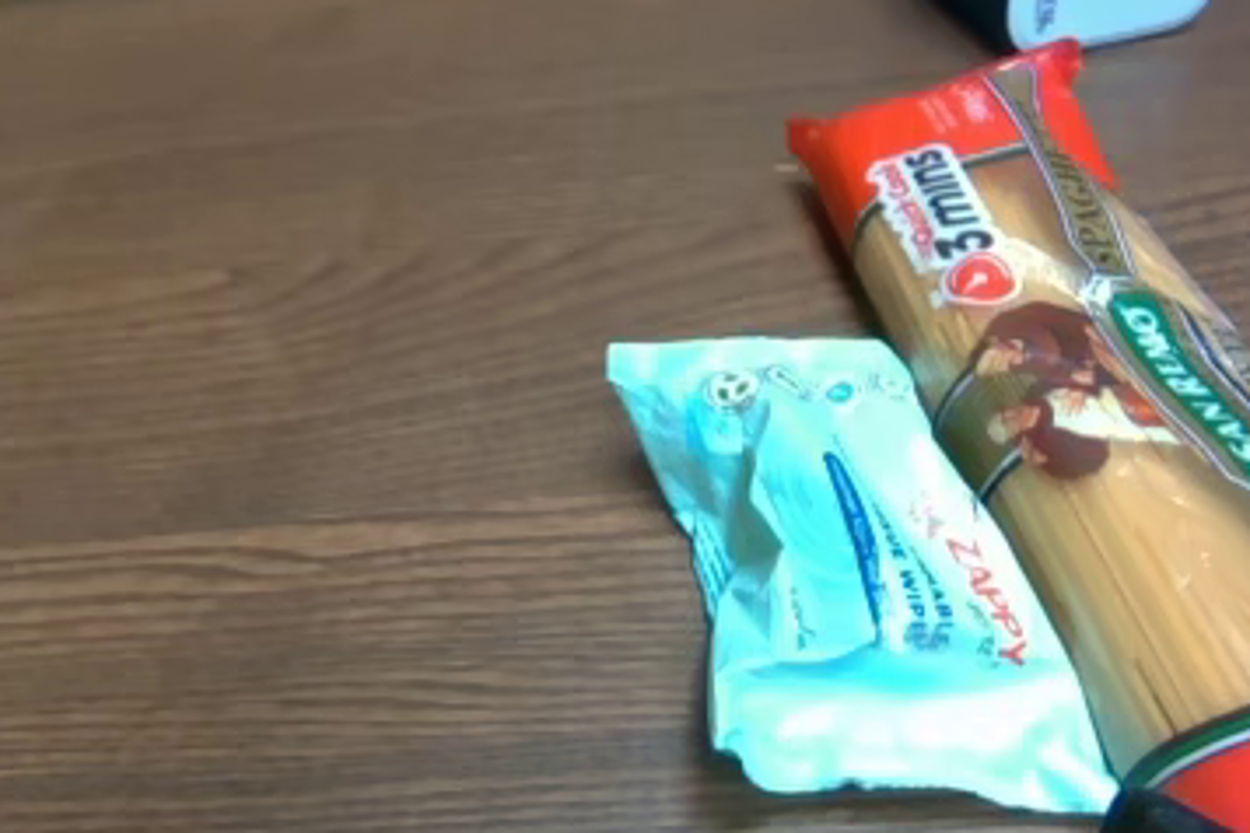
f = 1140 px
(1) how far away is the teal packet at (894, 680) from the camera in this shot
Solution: Maybe 23.3 cm.
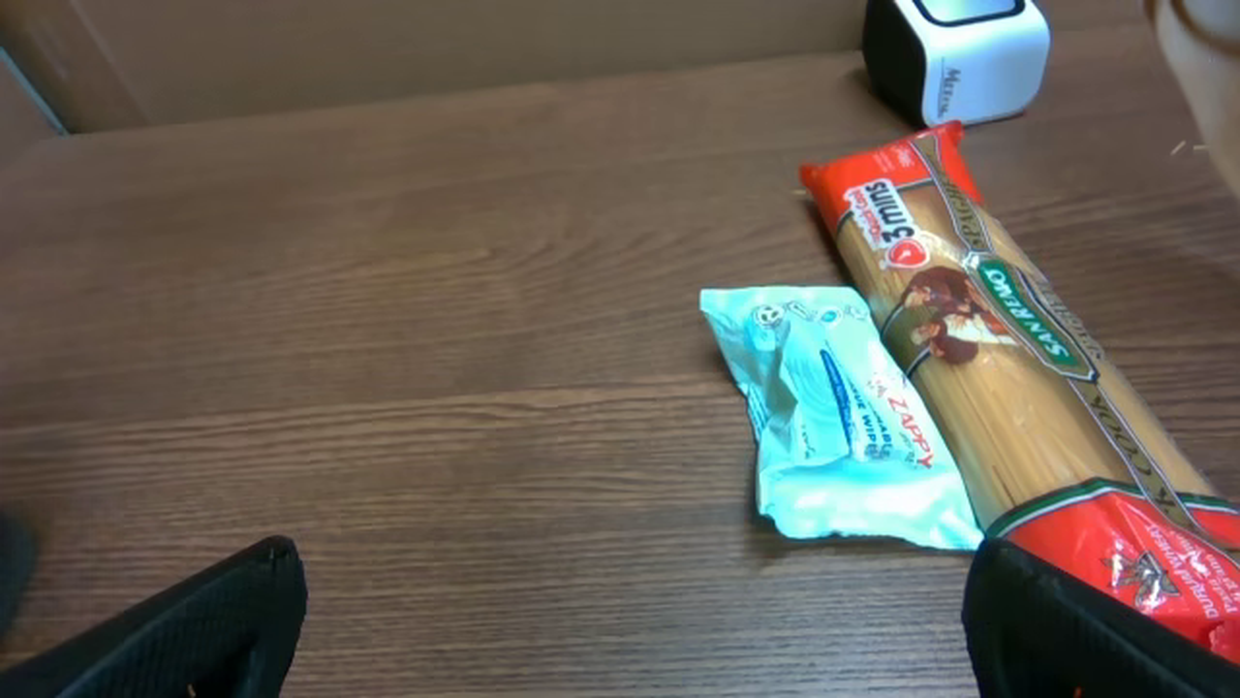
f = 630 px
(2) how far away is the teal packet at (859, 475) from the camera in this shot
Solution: Maybe 23.5 cm.
